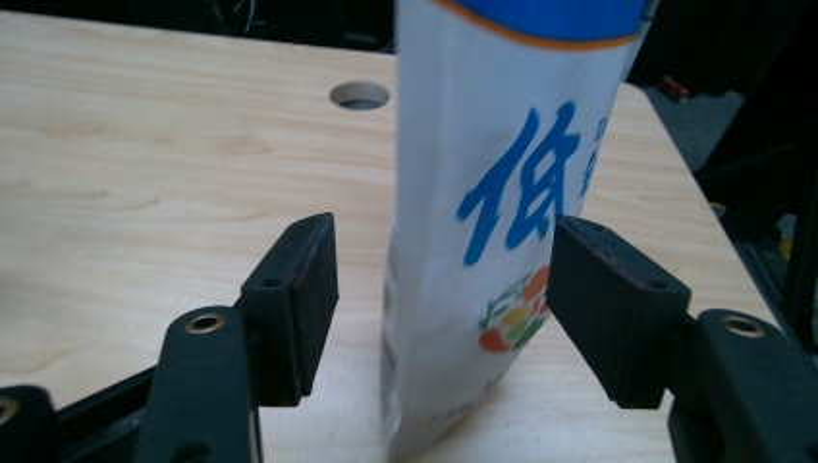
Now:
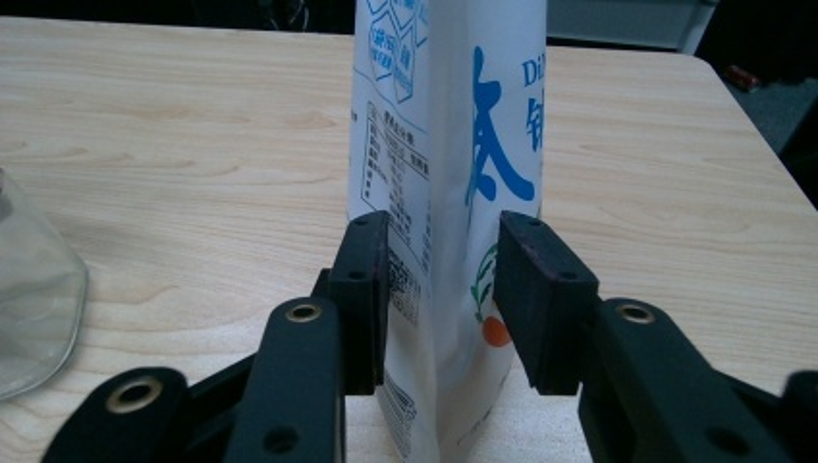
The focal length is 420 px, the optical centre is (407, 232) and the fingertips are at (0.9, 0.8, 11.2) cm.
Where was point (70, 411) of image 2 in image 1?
out of view
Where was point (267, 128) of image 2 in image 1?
[194, 152]
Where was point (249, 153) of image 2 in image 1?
[173, 182]
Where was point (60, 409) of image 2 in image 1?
out of view
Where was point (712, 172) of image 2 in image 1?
[646, 211]
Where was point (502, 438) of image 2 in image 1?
out of view
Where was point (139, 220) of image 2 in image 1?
[36, 266]
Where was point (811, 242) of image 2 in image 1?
[732, 287]
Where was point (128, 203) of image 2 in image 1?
[23, 244]
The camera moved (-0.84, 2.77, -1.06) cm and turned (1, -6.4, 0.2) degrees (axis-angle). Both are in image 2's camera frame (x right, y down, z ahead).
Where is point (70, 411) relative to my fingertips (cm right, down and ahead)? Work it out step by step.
In image 1: out of view, so can't triangulate
Depth by eye ≈ 15.9 cm
Right of the camera ≈ -12.9 cm
Down from the camera ≈ 6.9 cm
Offset = (right, down, depth) - fingertips = (-12.9, 6.9, 15.9) - (0.9, 0.8, 11.2) = (-13.8, 6.1, 4.7) cm
Between the fingers? no
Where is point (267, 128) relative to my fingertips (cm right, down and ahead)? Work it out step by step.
In image 1: (194, 152)
Lens distortion: small
With the camera's turn undone = (194, 152) rotated by (-1, 6.4, -0.2) degrees = (250, 164)
Parallax in y = 164 - 128 = 36 px
Pixels from centre = 164 - 232 = -68 px
Depth = (focal length * move down - pixels from centre * move ahead) / parallax = (420 * 2.77 - (-68) * (-1.06)) / 36 = (1163.4 - 72.08) / 36 = 1091.32 / 36 = 30.3 cm
Right of the camera = (x - centre x) * depth / focal length = (267 - 407) * 30.3 / 420 = -10.1 cm
Down from the camera = (y - centre y) * depth / focal length = (128 - 232) * 30.3 / 420 = -7.5 cm
Offset = (right, down, depth) - fingertips = (-10.1, -7.5, 30.3) - (0.9, 0.8, 11.2) = (-11.0, -8.3, 19.1) cm
Between the fingers? no
